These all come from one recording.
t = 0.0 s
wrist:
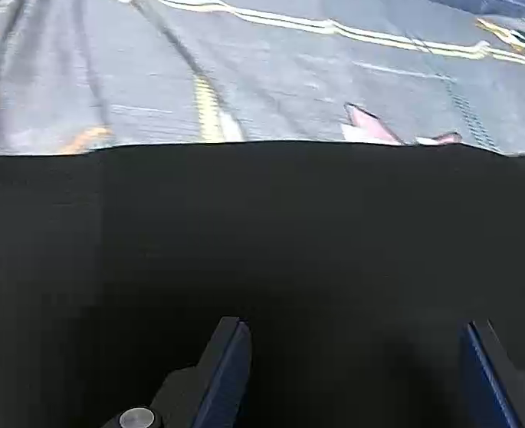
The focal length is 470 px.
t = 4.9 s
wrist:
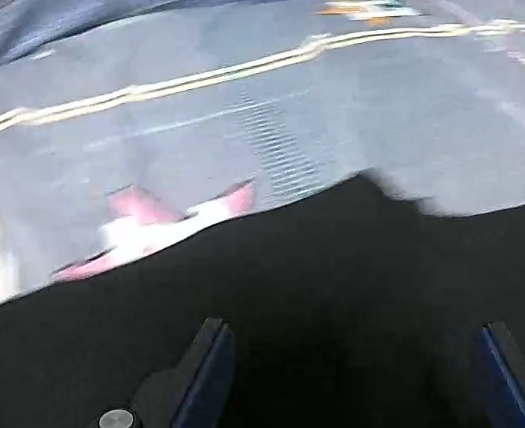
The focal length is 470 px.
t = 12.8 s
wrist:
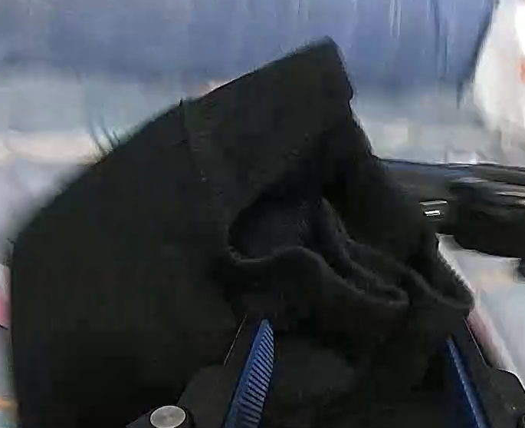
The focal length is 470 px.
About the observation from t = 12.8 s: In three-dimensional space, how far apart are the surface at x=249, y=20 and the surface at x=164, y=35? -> 10.4 centimeters
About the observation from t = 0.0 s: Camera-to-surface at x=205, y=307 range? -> 14.9 centimeters
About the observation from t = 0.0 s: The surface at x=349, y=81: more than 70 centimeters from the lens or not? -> no
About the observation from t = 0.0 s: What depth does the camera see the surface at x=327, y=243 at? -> 17.3 centimeters
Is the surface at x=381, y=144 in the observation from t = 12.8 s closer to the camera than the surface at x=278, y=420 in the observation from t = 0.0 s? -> no
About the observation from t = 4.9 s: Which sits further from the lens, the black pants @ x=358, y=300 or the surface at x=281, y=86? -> the surface at x=281, y=86
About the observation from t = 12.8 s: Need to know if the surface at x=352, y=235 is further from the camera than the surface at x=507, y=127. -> no
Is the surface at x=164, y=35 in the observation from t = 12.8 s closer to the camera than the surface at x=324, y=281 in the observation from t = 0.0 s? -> no
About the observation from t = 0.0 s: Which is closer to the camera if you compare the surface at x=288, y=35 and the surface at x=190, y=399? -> the surface at x=190, y=399
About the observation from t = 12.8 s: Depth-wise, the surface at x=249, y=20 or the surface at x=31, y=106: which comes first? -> the surface at x=31, y=106
